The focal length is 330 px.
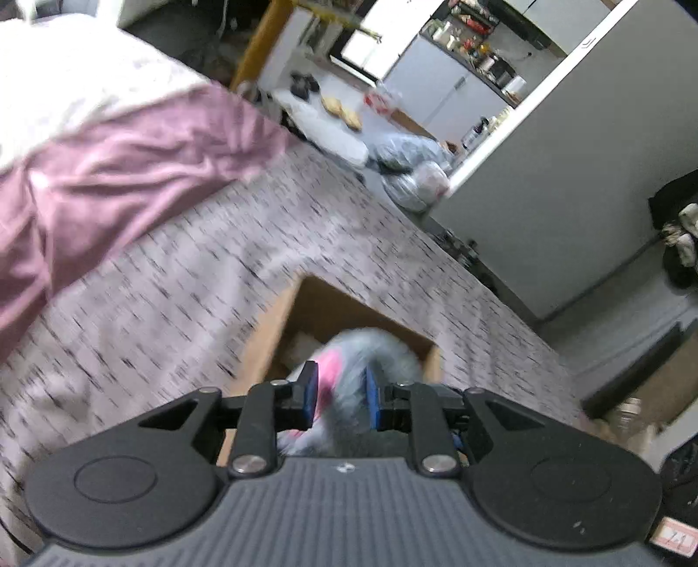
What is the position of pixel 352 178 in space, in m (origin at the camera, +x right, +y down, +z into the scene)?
(0.014, -0.205, 0.564)

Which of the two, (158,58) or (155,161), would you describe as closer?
(155,161)

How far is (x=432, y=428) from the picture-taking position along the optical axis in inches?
2.90

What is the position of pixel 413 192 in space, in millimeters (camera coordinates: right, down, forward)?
(324, -464, 1456)

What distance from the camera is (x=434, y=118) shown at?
2.18 meters

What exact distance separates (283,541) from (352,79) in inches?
120.15

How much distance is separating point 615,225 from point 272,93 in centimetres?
190.2

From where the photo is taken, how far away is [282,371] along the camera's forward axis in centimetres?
29.4

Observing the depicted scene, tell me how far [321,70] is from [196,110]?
2.28 meters

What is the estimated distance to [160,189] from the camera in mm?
346

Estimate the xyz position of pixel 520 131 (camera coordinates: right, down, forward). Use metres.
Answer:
(0.731, -0.664, 1.083)

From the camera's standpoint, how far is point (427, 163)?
1.41 meters

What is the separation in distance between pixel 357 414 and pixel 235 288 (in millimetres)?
238

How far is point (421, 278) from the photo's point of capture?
0.52m

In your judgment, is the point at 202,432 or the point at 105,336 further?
the point at 105,336

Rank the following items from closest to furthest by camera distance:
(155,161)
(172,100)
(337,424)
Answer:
1. (337,424)
2. (155,161)
3. (172,100)

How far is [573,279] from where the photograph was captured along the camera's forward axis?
1.37 meters

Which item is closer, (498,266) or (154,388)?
(154,388)

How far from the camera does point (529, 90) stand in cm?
186.7

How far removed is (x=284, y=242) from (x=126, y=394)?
0.27 meters

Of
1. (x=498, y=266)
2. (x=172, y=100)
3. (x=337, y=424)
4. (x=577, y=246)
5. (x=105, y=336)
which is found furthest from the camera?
(x=498, y=266)

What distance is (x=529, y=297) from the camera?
1.54 meters

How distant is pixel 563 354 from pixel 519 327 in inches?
39.08
